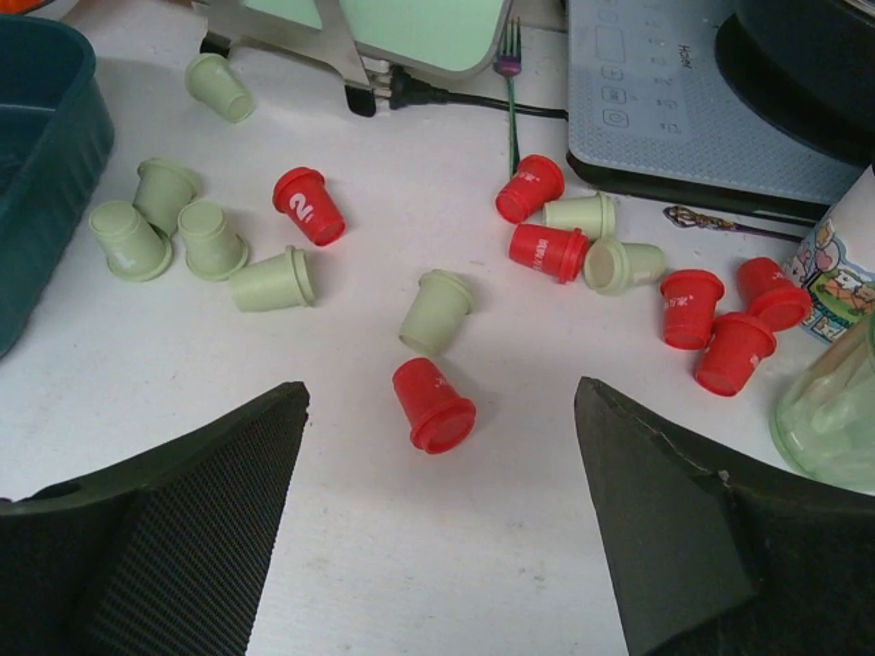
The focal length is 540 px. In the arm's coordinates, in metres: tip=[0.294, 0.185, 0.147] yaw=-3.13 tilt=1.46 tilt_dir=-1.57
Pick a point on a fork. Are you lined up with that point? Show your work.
Fork: at (509, 58)
Where the gripper would land, going straight down: (414, 521)
Offset right in the image ~ 0.071 m
Offset up in the image ~ 0.378 m
Image right, in the arm's axes = (cos(yaw), sin(yaw)) = (cos(-3.13), sin(-3.13)) = (-1.000, -0.012)
Image up, in the arm's axes = (-sin(yaw), cos(yaw)) = (0.012, -1.000)
Move = offset right * image right + offset up * image up = 0.071 * (-1.000, -0.012) + 0.378 * (0.012, -1.000) = (-0.066, -0.379) m
Target = tip + move = (0.294, 0.185) + (-0.066, -0.379) = (0.228, -0.194) m
Length of the move = sqrt((-0.066)**2 + (-0.379)**2) = 0.385 m
Lined up (within 0.02 m)? 0.385 >= 0.02, so no
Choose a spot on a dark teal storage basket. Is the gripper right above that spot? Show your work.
Dark teal storage basket: at (56, 126)
Where the gripper would land, going straight down: (414, 521)
Offset right in the image ~ -0.204 m
Offset up in the image ~ 0.190 m
Image right, in the arm's axes = (cos(yaw), sin(yaw)) = (cos(-3.13), sin(-3.13)) = (-1.000, -0.012)
Image up, in the arm's axes = (-sin(yaw), cos(yaw)) = (0.012, -1.000)
Move = offset right * image right + offset up * image up = -0.204 * (-1.000, -0.012) + 0.190 * (0.012, -1.000) = (0.206, -0.188) m
Target = tip + move = (0.294, 0.185) + (0.206, -0.188) = (0.500, -0.003) m
Length of the move = sqrt(0.206**2 + (-0.188)**2) = 0.279 m
Lined up (within 0.02 m)? 0.279 >= 0.02, so no
